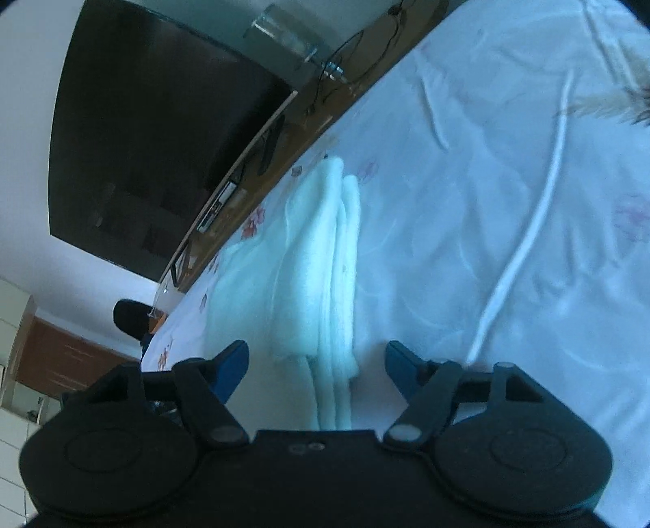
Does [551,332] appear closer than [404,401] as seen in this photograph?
Yes

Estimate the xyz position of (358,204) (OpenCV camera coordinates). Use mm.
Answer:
(32, -52, 218)

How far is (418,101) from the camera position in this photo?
8.14 inches

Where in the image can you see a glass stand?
(292, 37)

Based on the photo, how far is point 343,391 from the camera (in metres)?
0.15

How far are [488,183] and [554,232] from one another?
4.9 centimetres

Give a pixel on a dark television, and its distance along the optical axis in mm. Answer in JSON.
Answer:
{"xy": [154, 134], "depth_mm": 730}

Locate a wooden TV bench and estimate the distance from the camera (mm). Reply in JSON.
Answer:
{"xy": [308, 122], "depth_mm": 668}

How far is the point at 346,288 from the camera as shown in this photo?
0.610ft

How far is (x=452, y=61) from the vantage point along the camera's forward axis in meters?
0.19

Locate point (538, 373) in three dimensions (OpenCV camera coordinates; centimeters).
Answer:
(8.4, 3.7, 8.5)

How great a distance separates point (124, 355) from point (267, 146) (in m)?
3.37

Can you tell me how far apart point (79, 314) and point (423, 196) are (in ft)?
10.85

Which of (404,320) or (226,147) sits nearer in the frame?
(404,320)

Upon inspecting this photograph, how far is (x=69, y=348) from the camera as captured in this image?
8.096 ft

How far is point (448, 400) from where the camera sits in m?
0.07

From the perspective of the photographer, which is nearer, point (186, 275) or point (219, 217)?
point (219, 217)

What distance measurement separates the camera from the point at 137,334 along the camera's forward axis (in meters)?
2.25

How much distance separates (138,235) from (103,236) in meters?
0.20

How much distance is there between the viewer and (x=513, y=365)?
0.08 meters
